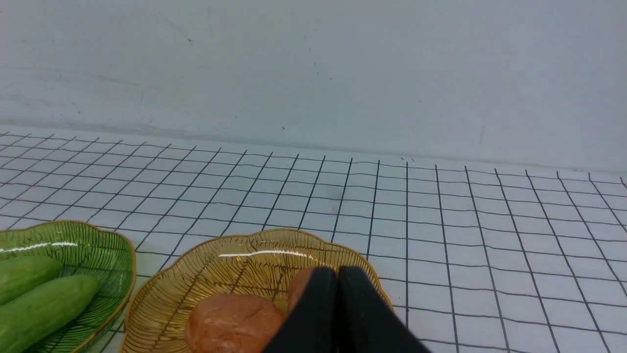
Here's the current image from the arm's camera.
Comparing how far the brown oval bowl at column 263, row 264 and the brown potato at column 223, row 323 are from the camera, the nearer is the brown potato.
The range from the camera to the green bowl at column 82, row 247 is 53 cm.
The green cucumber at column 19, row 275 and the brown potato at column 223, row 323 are 25 cm apart.
